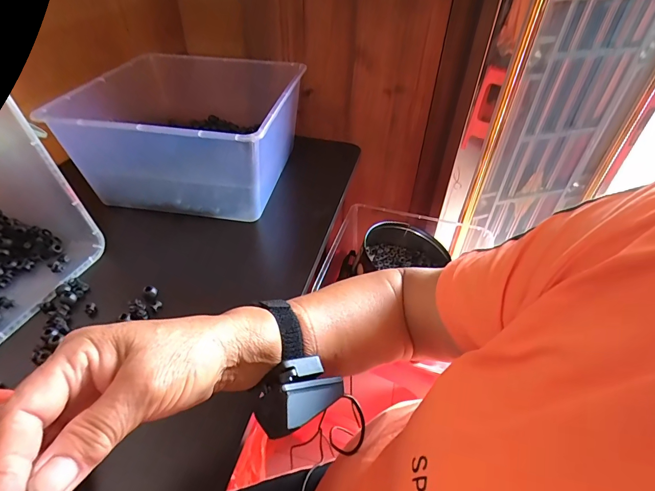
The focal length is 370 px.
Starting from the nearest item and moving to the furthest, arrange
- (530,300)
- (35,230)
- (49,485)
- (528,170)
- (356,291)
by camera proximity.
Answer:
(49,485)
(530,300)
(356,291)
(35,230)
(528,170)

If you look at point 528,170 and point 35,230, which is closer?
point 35,230

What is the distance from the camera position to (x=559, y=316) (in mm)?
194

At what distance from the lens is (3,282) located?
0.428 m

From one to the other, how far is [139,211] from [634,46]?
2.992 feet

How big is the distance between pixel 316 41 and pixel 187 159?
1.214 ft

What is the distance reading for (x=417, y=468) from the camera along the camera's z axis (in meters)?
0.216

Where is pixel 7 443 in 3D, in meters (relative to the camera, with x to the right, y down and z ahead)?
(-0.135, 0.084, 0.157)

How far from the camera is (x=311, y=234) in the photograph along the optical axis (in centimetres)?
61.6

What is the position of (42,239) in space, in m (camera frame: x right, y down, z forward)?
(-0.360, -0.008, 0.467)

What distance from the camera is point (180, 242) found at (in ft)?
1.780

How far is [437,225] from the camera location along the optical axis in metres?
0.790

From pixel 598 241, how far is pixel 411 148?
72.8cm

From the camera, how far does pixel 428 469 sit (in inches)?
8.24

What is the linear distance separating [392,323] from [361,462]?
133 mm

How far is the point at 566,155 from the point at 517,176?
4.84 inches

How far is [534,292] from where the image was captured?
213 millimetres

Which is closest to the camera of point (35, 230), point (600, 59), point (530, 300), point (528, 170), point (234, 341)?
point (530, 300)

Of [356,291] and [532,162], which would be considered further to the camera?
[532,162]

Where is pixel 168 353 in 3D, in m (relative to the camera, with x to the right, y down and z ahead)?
(-0.088, 0.060, 0.205)

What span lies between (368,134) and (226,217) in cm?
43.1

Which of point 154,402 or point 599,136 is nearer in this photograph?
point 154,402

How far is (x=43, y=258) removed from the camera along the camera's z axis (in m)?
0.460
